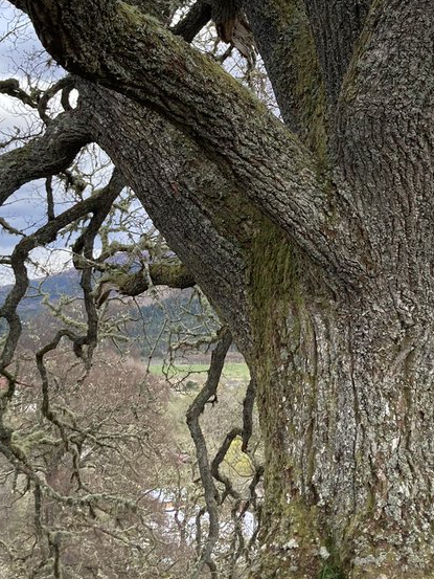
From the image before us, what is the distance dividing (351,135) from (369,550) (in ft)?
6.19

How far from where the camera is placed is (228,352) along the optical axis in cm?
711

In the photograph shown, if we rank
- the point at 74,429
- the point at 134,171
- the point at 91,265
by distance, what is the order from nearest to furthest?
the point at 134,171
the point at 91,265
the point at 74,429

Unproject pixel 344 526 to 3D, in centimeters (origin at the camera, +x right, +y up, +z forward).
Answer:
(56, -102, 351)

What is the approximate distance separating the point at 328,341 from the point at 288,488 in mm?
704

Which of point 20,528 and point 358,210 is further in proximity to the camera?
point 20,528

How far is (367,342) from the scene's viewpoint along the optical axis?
367 cm

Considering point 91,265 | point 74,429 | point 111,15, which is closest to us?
point 111,15

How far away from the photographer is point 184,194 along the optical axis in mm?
4151

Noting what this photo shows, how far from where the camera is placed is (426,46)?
3.56 metres

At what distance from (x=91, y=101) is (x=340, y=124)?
1.43m

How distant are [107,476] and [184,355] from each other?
5.69 m

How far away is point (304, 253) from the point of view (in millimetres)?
3727

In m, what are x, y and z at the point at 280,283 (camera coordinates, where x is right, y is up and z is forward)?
(0.34, 0.04, 4.01)

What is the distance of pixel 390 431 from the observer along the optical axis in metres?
3.54

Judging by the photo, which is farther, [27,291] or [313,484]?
[27,291]

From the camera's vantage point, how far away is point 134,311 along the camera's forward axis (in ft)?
31.2

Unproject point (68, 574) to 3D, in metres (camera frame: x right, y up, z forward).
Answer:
(-2.22, -4.20, 12.27)

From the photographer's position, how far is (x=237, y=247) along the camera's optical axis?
4.18 meters

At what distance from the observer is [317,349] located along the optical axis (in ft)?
12.4

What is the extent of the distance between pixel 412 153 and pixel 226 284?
1272 mm

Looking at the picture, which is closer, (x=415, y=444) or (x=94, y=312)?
(x=415, y=444)

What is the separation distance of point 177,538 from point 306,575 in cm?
1448
